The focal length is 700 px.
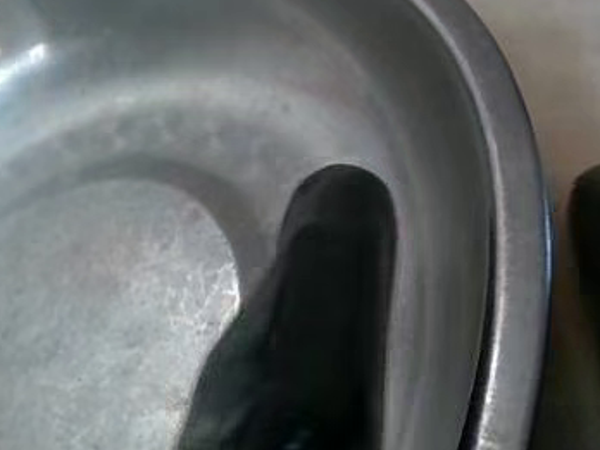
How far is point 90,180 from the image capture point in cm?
17.2

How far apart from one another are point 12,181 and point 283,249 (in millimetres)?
118

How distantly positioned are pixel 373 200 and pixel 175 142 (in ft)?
0.276

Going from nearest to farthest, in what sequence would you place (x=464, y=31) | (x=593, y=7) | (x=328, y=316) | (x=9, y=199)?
(x=328, y=316)
(x=464, y=31)
(x=593, y=7)
(x=9, y=199)

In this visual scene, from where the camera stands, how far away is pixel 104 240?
15.7 cm

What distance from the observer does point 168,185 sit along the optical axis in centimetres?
16.0

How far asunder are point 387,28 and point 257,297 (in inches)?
2.66

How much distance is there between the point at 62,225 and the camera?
0.546 feet

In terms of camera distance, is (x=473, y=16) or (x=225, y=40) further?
(x=225, y=40)

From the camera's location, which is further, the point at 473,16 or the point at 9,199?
the point at 9,199

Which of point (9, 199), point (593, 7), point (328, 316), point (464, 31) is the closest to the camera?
point (328, 316)

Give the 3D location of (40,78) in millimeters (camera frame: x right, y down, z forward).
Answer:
(-65, -37, 183)

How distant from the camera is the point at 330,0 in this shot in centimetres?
13.7

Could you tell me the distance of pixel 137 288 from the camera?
14.4 cm

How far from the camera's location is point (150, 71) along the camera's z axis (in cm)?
17.4

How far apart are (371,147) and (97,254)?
6.4 cm

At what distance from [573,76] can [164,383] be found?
95mm

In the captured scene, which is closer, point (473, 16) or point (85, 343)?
point (473, 16)

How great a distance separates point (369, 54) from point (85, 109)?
0.082 metres

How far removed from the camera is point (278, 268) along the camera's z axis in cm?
8.1

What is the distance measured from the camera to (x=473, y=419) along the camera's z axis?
70 mm

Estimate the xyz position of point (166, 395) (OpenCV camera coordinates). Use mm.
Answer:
(-23, 30, 125)

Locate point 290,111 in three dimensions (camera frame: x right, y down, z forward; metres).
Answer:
(-0.002, -0.024, 0.151)
